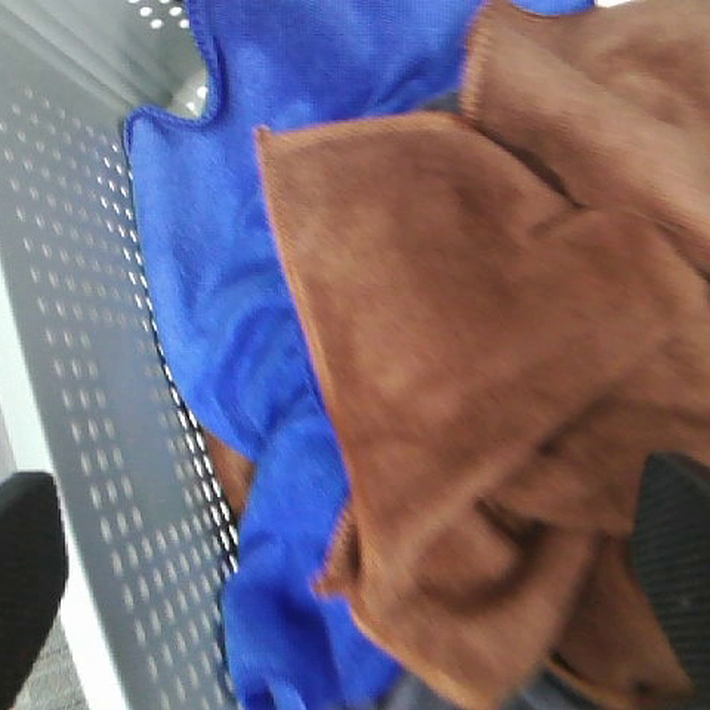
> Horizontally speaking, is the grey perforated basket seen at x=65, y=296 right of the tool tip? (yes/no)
no
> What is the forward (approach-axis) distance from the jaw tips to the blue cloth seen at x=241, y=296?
181 millimetres
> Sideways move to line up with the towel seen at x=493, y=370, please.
right by 55 millimetres
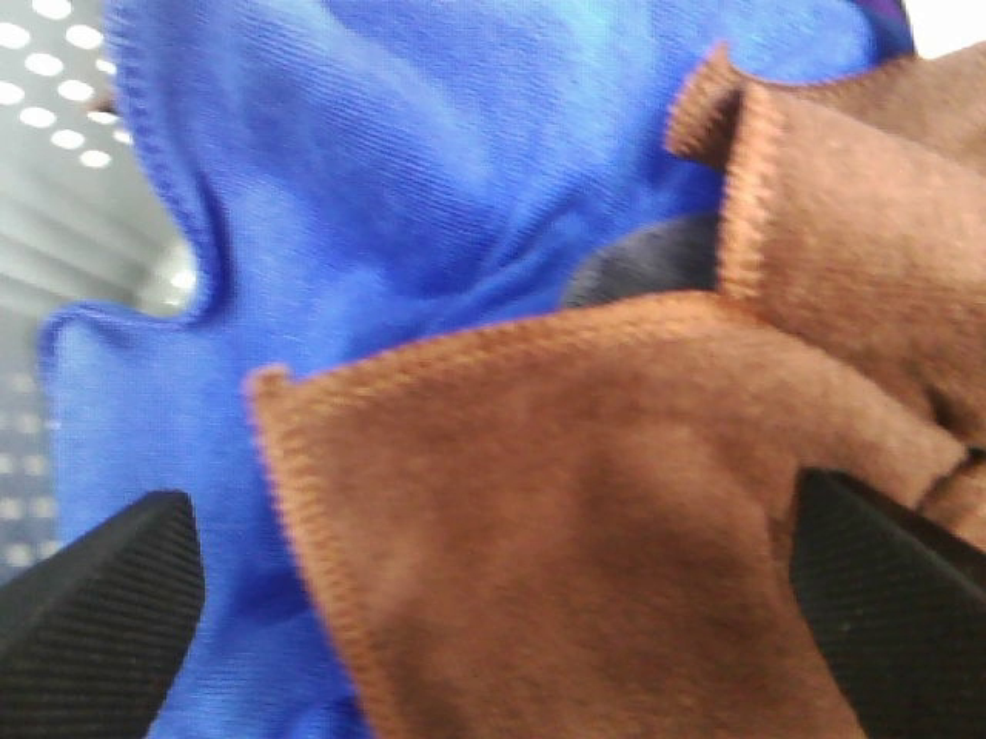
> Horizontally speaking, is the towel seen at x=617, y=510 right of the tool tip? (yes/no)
yes
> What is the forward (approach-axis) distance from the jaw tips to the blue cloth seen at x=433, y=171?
69 millimetres
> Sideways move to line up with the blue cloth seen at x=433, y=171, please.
left by 11 millimetres
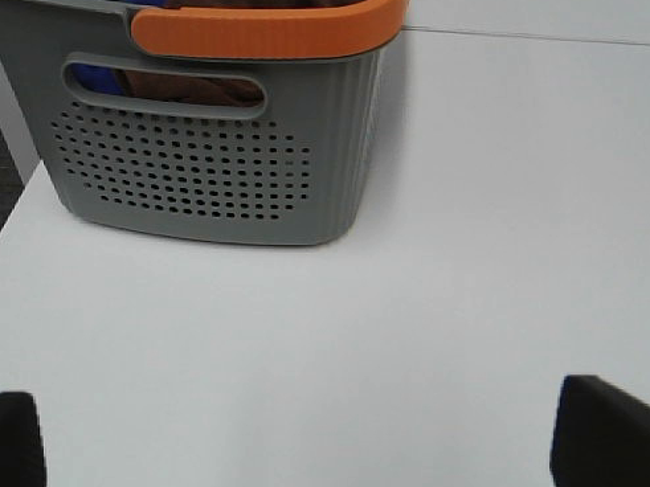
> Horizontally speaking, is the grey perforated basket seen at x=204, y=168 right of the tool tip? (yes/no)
no
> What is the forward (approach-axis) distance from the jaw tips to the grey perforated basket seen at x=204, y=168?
317 millimetres
